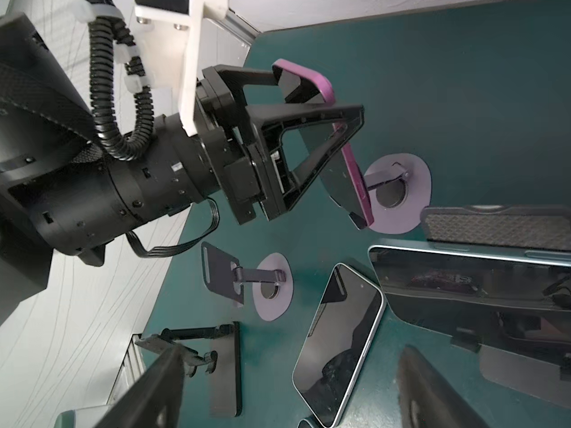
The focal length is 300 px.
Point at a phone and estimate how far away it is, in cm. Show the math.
Pixel: (350, 309)
Endpoints: (310, 409), (363, 276)
Apparent size = √((363 - 310)² + (409 - 276)²) = 143 px
Real size ≈ 14.9 cm
Distance from the camera = focal length × real size / apparent size = 300 × 14.9 / 143 = 31.3 cm
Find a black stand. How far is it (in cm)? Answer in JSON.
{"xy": [224, 343], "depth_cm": 46.4}
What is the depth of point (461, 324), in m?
0.188
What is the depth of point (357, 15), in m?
0.455
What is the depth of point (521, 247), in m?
0.146
